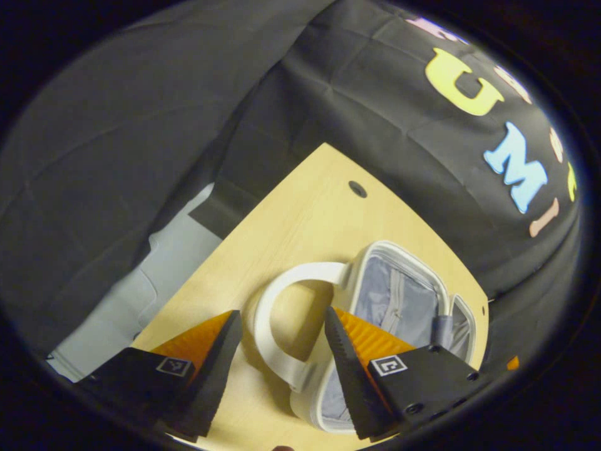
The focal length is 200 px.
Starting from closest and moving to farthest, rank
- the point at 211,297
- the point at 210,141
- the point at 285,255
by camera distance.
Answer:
the point at 211,297 → the point at 285,255 → the point at 210,141

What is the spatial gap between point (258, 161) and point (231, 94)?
46.3cm

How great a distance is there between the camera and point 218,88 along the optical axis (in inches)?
21.85

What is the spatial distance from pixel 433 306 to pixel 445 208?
714 millimetres

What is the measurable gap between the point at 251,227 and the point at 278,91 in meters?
0.877

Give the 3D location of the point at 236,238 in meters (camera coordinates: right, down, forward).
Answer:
(-0.096, 0.022, 0.291)

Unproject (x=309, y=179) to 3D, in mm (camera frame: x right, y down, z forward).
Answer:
(24, -130, 486)

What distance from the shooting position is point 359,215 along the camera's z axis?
0.494 m

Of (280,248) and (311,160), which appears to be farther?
(311,160)

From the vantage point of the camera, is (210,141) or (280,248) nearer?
(280,248)

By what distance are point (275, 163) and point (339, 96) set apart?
517 millimetres

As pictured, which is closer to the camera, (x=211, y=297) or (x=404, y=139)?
(x=211, y=297)

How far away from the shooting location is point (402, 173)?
803mm

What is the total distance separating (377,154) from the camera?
2.629 ft

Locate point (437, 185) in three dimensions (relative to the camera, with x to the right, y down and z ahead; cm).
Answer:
(64.2, -21.1, 75.9)

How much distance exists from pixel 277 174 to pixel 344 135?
433 millimetres

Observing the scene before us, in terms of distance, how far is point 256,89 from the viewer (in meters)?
0.794

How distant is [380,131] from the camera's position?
0.739 m

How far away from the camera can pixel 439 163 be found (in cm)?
70.2

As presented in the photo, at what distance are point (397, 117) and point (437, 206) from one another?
0.499 meters

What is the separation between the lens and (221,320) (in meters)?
0.116

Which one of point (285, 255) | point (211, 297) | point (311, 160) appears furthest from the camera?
point (311, 160)

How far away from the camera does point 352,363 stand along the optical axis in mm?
71
